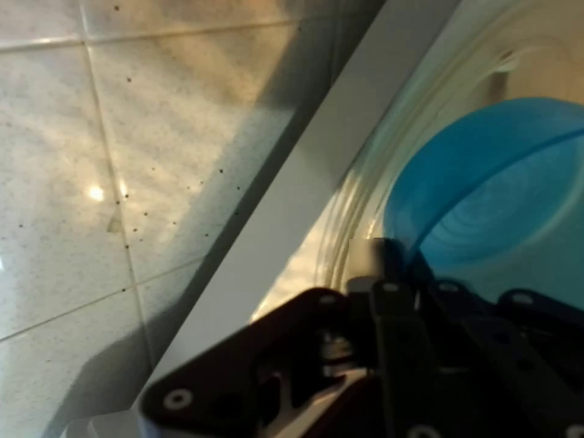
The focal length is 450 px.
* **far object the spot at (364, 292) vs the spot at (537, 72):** The spot at (537, 72).
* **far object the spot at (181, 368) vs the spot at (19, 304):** The spot at (19, 304).
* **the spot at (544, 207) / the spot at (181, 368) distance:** 6.8 inches.
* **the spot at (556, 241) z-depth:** 7.8 inches.
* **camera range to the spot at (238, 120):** 7.5 inches.
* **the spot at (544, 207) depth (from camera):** 7.7 inches.
